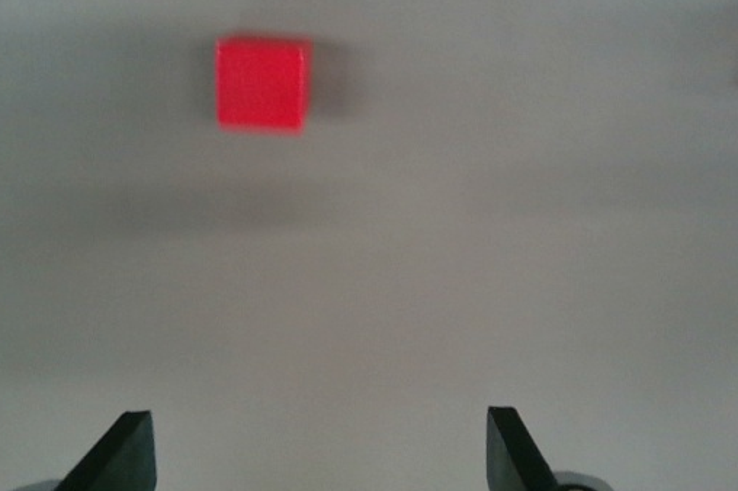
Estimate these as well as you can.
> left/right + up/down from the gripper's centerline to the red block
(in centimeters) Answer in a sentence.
For the TCP to aim directly at the red block, the required in-plane correction is 4.4 centimetres to the left and 11.8 centimetres up.
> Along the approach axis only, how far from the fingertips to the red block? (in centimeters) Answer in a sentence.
Measured along the approach axis, the fingertips are short of the red block by 16.4 centimetres.
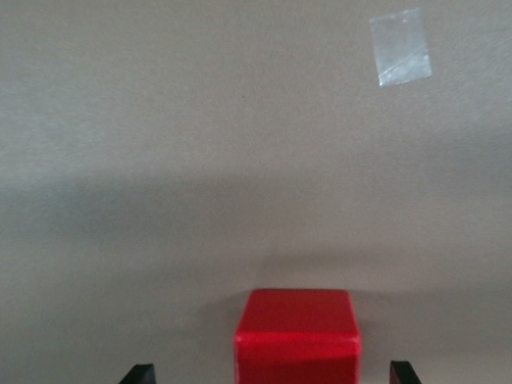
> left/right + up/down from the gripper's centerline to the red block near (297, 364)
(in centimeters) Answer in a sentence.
For the TCP to aim directly at the red block near (297, 364), the required in-plane correction is 0.9 centimetres to the right and 0.7 centimetres up.
